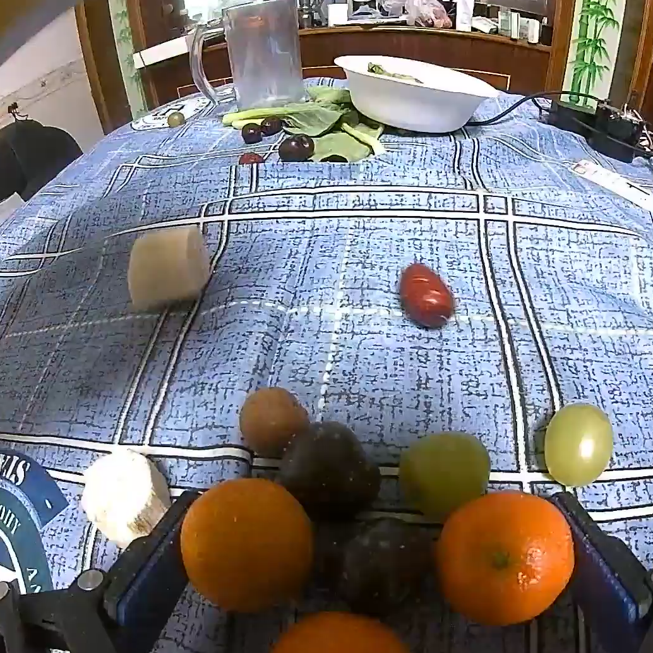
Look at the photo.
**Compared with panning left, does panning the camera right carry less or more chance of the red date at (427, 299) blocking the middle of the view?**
More

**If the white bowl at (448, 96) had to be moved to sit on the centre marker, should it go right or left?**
Left

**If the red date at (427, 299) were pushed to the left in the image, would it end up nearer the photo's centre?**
Yes

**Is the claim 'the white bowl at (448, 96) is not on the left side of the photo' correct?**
Yes

